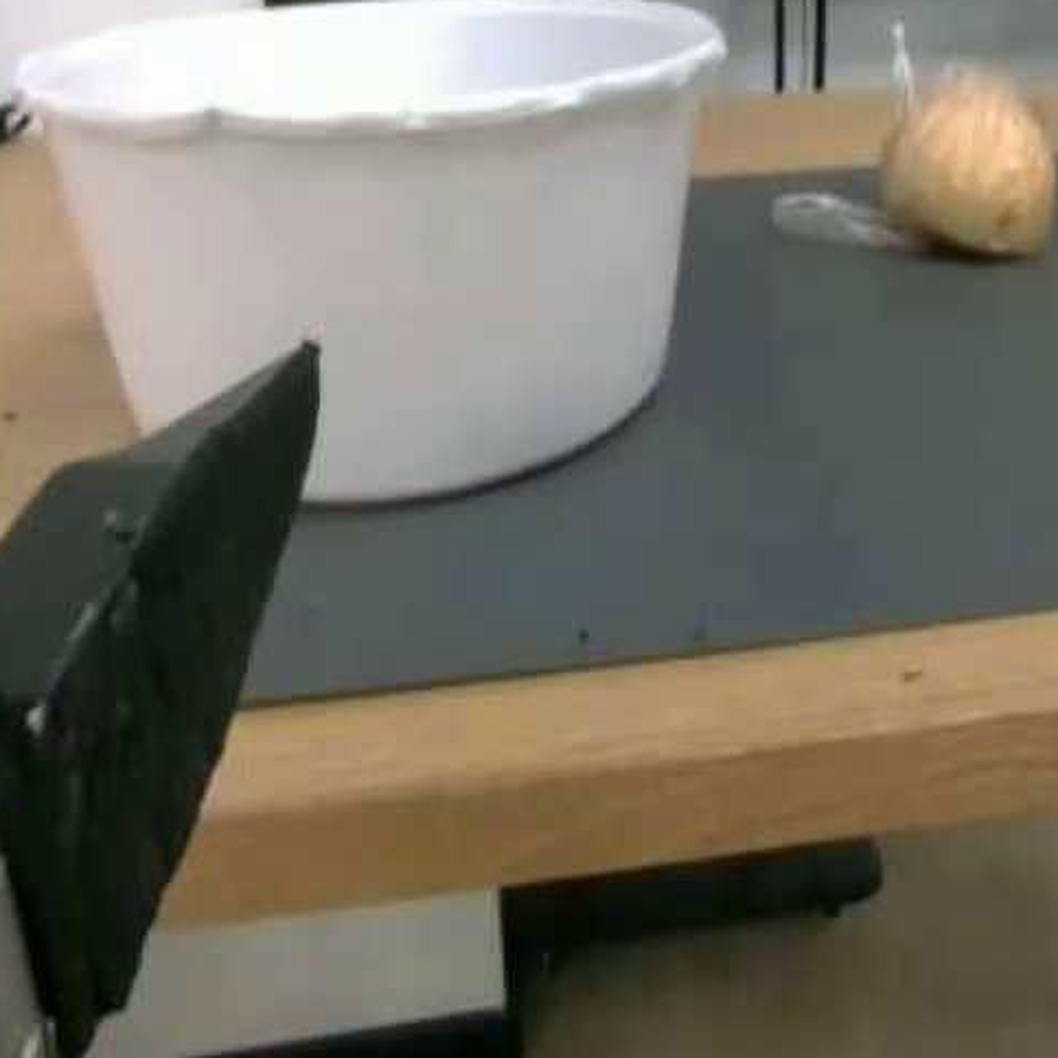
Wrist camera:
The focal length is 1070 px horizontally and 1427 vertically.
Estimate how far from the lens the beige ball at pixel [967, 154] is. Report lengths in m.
The camera is 0.475 meters from the beige ball at pixel [967, 154].
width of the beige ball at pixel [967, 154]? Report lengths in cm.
I'd put it at 7.5 centimeters.
